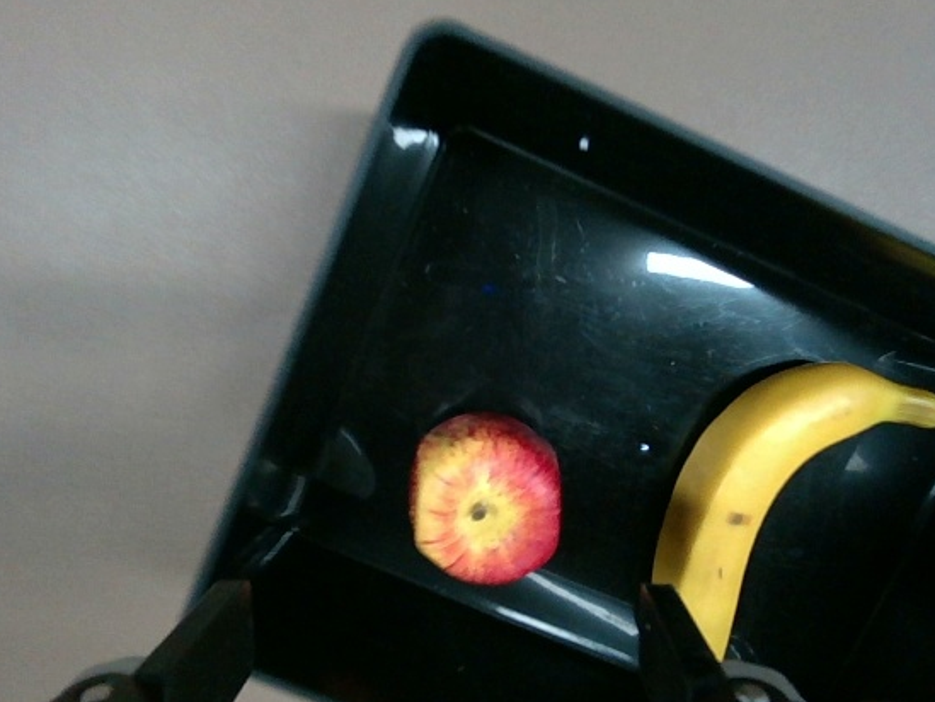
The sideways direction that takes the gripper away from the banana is left.
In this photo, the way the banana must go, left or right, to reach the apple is left.
